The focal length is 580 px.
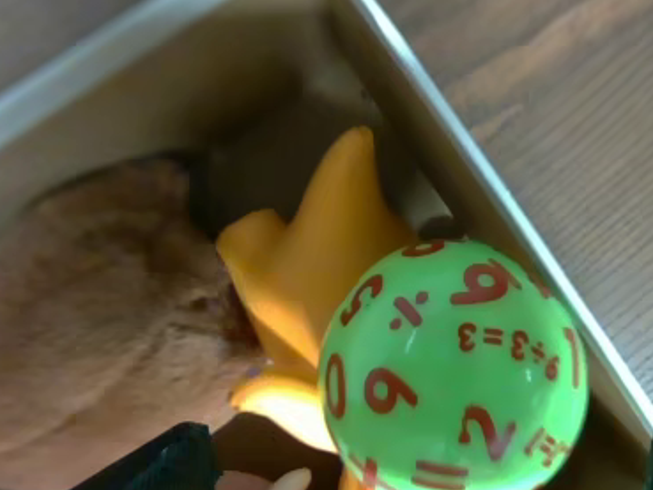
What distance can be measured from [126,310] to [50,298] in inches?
0.73

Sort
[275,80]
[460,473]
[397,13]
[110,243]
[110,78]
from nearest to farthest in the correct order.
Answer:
1. [460,473]
2. [110,78]
3. [110,243]
4. [275,80]
5. [397,13]

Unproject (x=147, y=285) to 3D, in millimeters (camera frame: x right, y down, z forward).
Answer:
(-50, 12, 173)

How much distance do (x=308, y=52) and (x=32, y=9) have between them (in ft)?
0.418

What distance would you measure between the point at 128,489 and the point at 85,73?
10.8 cm

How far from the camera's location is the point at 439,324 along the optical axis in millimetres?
114

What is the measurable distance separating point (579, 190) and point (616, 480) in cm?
11.5

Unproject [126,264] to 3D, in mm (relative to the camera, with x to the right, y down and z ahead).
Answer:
(-55, 6, 174)

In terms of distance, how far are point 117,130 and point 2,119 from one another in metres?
0.034

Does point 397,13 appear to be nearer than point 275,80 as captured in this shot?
No

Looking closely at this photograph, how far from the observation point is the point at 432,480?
0.366ft

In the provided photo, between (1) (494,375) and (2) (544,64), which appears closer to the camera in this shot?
(1) (494,375)

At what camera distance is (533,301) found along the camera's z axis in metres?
0.118

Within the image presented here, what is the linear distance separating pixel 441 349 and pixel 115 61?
106 millimetres

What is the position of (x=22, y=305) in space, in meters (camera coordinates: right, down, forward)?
(-0.078, 0.016, 0.163)

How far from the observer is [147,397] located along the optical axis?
0.168 meters

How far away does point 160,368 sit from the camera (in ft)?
0.551

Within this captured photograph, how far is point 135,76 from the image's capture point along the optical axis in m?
0.159

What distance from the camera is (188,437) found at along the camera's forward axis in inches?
3.72

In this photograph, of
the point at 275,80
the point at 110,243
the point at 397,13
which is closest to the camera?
the point at 110,243

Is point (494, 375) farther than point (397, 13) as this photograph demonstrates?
No

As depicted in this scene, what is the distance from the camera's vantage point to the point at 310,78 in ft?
0.748

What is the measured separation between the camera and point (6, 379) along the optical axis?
15.9 centimetres
